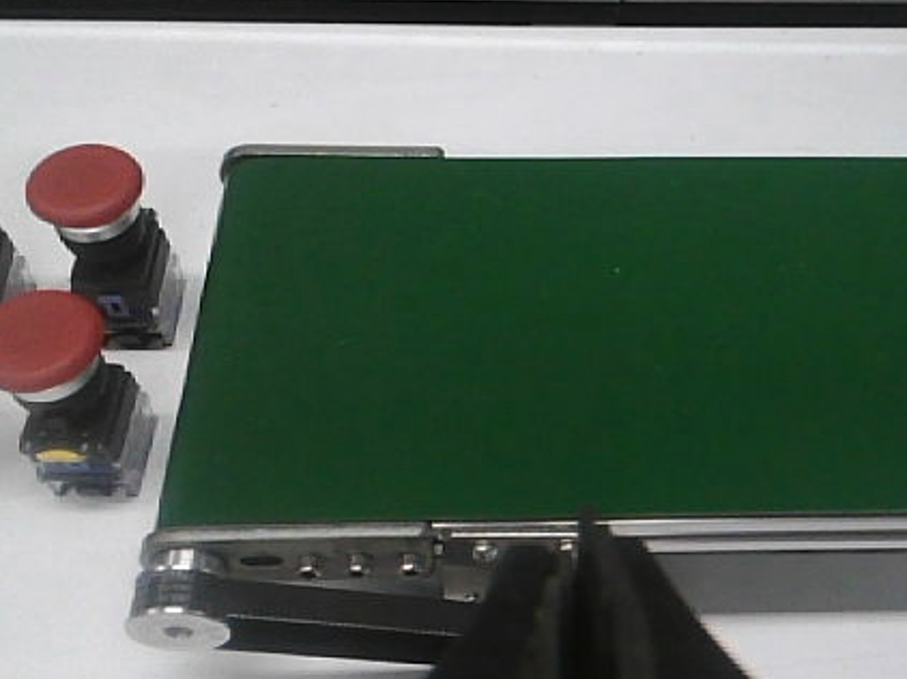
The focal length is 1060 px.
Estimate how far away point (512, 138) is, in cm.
49.8
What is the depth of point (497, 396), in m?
0.333
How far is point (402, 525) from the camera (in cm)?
30.5
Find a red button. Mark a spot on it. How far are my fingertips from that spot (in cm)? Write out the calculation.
Where the fingertips would meet: pixel (565, 674), depth: about 11.6 cm
Red button: pixel (82, 185), depth: about 37.0 cm
Ahead = object depth - fingertip depth = 37.0 - 11.6 = 25.4 cm
Right of the fingertips: about -16.8 cm
Down from the fingertips: about -9.8 cm
Straight-line distance = sqrt(ahead^2 + right^2 + down^2) = sqrt(25.4^2 + (-16.8)^2 + (-9.8)^2) = 32.0 cm
